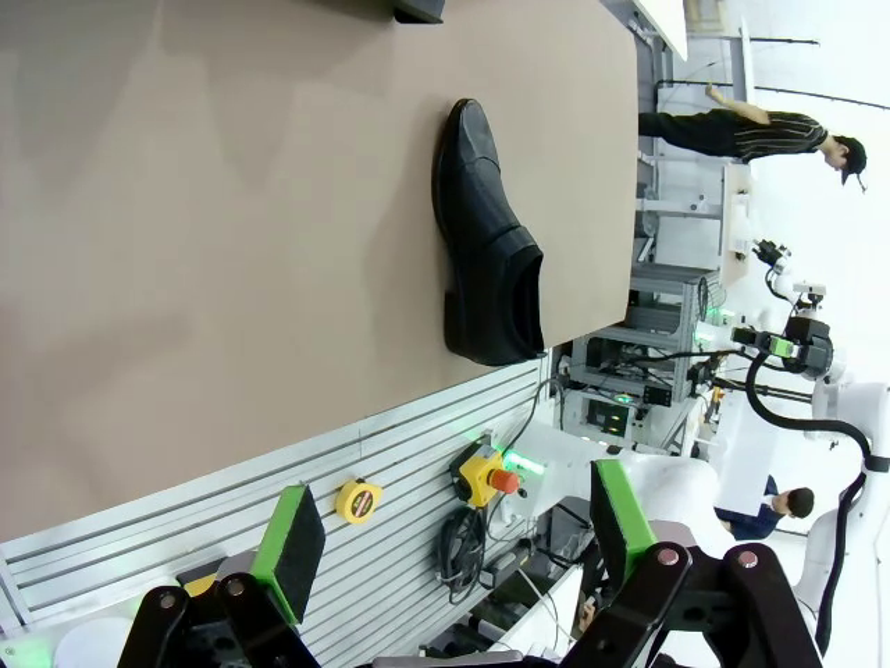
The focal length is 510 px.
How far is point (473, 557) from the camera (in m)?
0.896
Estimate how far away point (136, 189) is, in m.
0.268
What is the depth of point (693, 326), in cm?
233.8
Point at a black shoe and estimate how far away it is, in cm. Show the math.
Position in the image: (492, 313)
Edge pixels: (476, 102), (499, 364)
Apparent size = sqrt((499 - 476)^2 + (364 - 102)^2) = 263 px
Actual size ≈ 26.9 cm
Distance from the camera = focal length * actual size / apparent size = 510 * 26.9 / 263 = 52.2 cm
